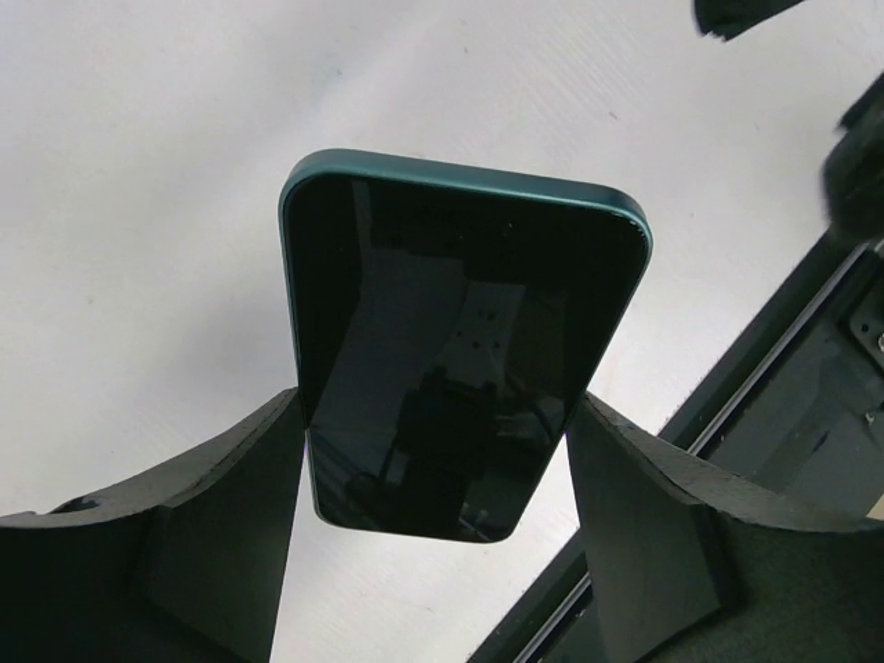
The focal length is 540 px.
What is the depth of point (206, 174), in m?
0.293
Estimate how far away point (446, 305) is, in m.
0.115
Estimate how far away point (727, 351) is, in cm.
36.8
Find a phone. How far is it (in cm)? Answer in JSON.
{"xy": [459, 293], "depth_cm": 11.2}
